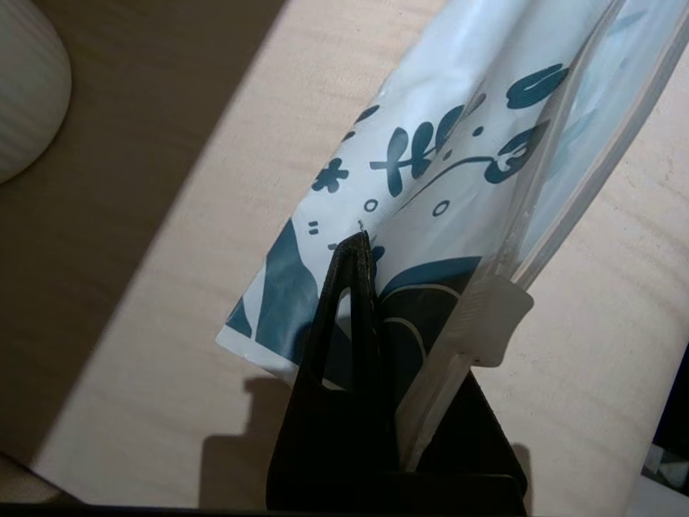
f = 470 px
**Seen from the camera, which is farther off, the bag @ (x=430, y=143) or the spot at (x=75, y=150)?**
the spot at (x=75, y=150)

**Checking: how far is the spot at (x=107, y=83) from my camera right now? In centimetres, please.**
around 19.7 centimetres

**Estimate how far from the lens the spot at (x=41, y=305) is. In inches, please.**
around 7.0 inches

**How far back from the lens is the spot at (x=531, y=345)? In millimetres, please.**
around 171 millimetres

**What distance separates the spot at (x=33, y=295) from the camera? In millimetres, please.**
around 180 millimetres

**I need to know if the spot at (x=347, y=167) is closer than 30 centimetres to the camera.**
yes

